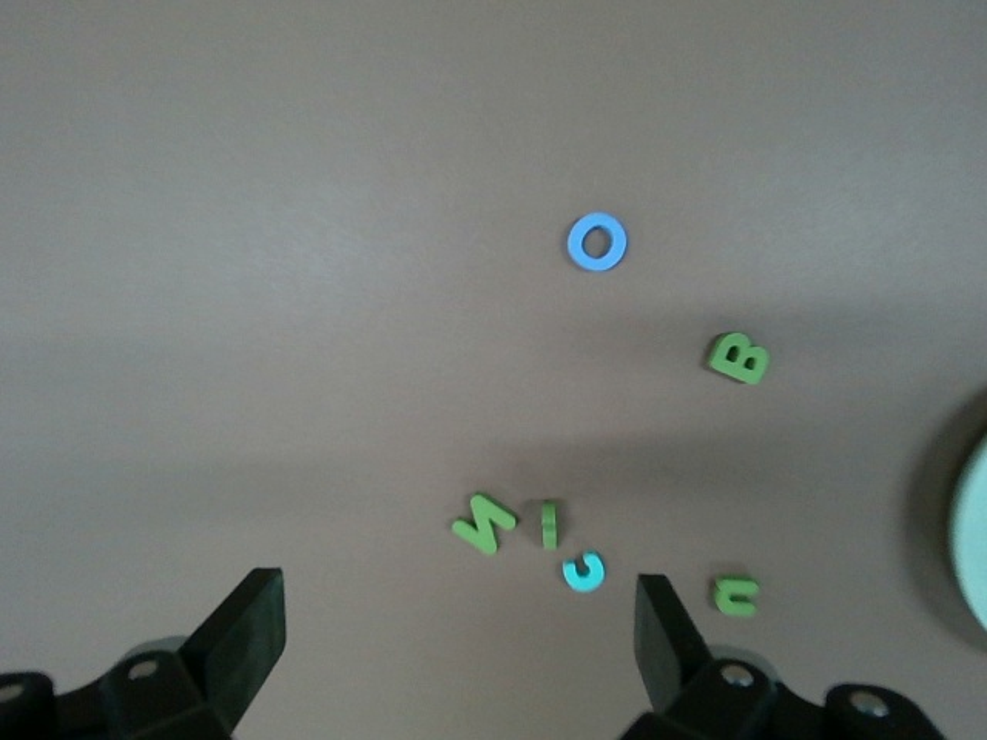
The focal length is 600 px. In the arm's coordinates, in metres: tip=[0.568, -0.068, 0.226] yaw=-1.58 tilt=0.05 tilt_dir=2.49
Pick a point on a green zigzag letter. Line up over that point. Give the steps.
Green zigzag letter: at (488, 512)
Where the gripper would land: (492, 433)
Error right in the picture ~ -0.004 m
Error up in the picture ~ -0.048 m
Picture right, in the arm's axes = (cos(yaw), sin(yaw)) = (cos(-1.58), sin(-1.58)) = (-0.009, -1.000)
Picture up, in the arm's axes = (-sin(yaw), cos(yaw)) = (1.000, -0.009)
Move = error right * picture right + error up * picture up = -0.004 * (-0.009, -1.000) + (-0.048) * (1.000, -0.009) = (-0.048, 0.004) m
New position = tip + move = (0.568, -0.068) + (-0.048, 0.004) = (0.520, -0.064) m
Length of the move = sqrt((-0.048)**2 + 0.004**2) = 0.048 m
Already lined up (within 0.02 m)? 0.048 >= 0.02, so no
